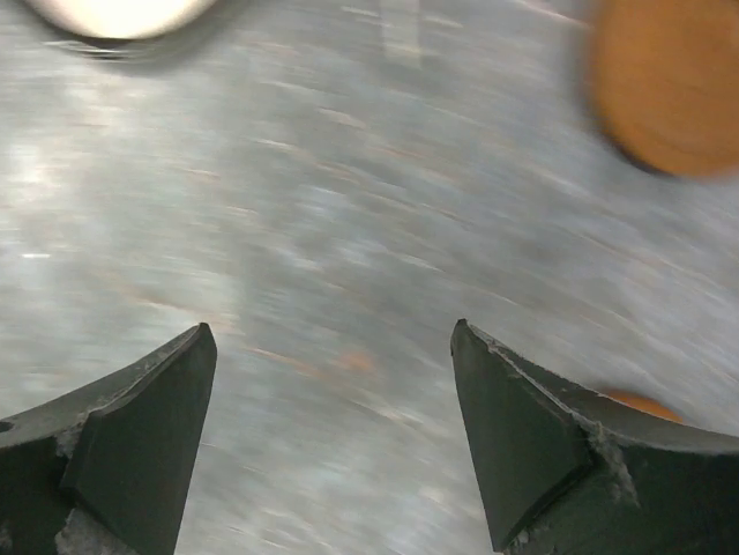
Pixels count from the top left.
Q1. camera to the point at x=37, y=490 longer than camera to the point at x=453, y=69?
A1. No

Q2. What's the camera's distance to the point at x=480, y=224 (cm)?
A2. 22.9

Q3. Would the point at x=471, y=43 be more than 10 centimeters from the camera in this shot?
A3. Yes

Q4. Find the depth of the point at x=708, y=165. Report lengths in cm.
A4. 22.3

Q5. Give an estimate of the distance between the point at x=382, y=208 and the point at x=471, y=43. Report lengths in cm.
A5. 7.8

Q6. Tell me how far into the scene the point at x=382, y=208 sits, measured from the camera. Report lengths in cm.
A6. 22.3

